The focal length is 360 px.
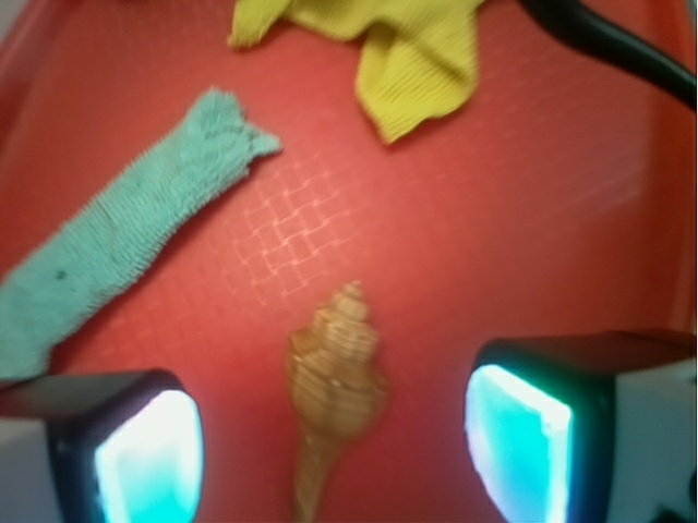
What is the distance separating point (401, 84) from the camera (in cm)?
13.1

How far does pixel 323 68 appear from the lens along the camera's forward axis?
0.470ft

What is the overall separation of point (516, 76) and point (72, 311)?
19.2 cm

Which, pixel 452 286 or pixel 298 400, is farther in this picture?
pixel 452 286

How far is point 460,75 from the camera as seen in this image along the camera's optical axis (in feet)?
0.423

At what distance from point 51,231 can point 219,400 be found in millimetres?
97

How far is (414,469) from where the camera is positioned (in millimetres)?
124

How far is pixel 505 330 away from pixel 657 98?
124mm

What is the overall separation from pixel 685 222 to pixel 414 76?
123mm

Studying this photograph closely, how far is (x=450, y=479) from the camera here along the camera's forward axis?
12.3 cm

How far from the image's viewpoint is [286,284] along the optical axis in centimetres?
13.3

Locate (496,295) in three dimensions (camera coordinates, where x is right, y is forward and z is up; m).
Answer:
(0.061, 0.131, -0.011)

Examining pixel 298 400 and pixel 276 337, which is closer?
pixel 298 400

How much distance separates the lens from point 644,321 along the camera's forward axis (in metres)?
0.128

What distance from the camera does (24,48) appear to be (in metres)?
0.148

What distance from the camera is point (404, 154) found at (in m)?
0.138

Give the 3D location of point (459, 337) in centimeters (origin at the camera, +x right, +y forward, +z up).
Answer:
(4.6, 12.9, -2.6)

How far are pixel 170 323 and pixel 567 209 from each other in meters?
0.157

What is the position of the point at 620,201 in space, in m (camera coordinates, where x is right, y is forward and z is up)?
(0.114, 0.134, 0.026)

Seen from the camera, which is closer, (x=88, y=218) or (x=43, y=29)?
(x=88, y=218)
